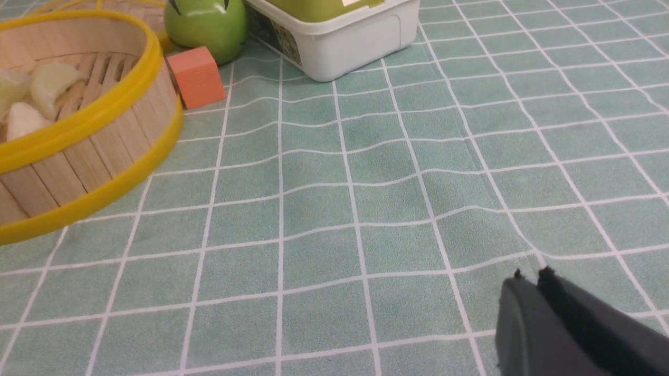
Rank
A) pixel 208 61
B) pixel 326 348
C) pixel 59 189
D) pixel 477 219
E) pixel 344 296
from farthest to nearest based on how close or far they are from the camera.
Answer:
pixel 208 61 → pixel 59 189 → pixel 477 219 → pixel 344 296 → pixel 326 348

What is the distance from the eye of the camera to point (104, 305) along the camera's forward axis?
0.276 meters

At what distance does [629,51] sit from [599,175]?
0.597 feet

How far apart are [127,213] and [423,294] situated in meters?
0.209

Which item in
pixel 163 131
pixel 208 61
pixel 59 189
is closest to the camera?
pixel 59 189

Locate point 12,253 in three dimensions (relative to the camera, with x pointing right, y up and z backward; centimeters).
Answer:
(-20.8, -4.3, -31.4)

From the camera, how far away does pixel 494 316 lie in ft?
0.795

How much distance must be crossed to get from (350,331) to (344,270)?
0.039 metres

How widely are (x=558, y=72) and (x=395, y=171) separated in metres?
0.187

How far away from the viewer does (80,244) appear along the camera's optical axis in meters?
0.314

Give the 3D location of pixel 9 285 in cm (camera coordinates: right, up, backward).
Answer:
(-19.8, -5.9, -29.5)

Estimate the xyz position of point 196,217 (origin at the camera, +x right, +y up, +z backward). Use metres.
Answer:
(-0.093, -0.020, -0.323)

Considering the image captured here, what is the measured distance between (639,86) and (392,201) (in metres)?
0.233

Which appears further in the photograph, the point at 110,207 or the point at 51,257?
the point at 110,207

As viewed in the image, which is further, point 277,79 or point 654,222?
point 277,79

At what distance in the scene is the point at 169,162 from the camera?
1.224 feet

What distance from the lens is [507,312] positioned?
0.097m

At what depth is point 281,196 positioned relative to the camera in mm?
328

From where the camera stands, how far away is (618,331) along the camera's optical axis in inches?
3.35

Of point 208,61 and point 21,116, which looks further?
point 208,61

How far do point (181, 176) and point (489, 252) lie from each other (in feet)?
0.735

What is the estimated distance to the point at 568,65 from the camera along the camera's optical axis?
1.361 ft

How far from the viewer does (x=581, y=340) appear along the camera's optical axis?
8.4 cm
